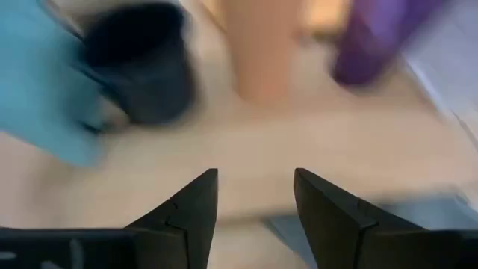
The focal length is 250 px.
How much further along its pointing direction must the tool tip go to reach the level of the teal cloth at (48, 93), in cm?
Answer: 10.3 cm.
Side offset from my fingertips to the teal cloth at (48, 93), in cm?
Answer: 16.6 cm to the left.
